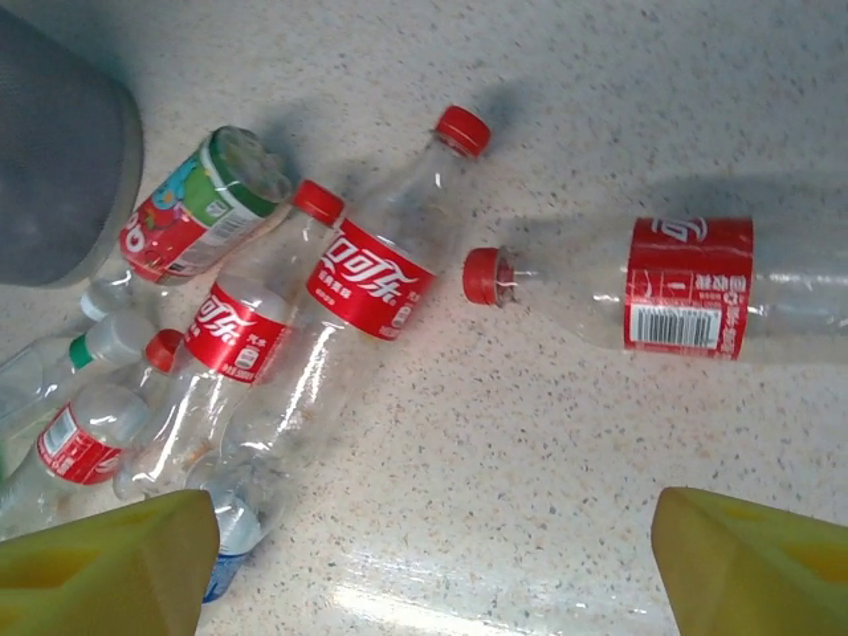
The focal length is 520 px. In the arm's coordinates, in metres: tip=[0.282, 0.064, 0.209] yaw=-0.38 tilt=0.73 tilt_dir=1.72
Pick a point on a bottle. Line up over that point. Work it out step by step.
Bottle: at (245, 312)
Spot straight below the gripper: (587, 441)
Offset right in the image ≈ -0.185 m
Offset up in the image ≈ 0.075 m
Image right, in the arm's axes = (cos(yaw), sin(yaw)) = (cos(-0.38), sin(-0.38)) = (0.929, -0.371)
Image up, in the arm's axes = (-sin(yaw), cos(yaw)) = (0.371, 0.929)
Move = offset right · image right + offset up · image up = -0.185 · (0.929, -0.371) + 0.075 · (0.371, 0.929) = (-0.144, 0.138) m
New position = tip + move = (0.282, 0.064) + (-0.144, 0.138) = (0.138, 0.202) m
Distance to move = √((-0.144)² + 0.138²) = 0.199 m
Already lined up (within 0.02 m)? 0.199 ≥ 0.02, so no
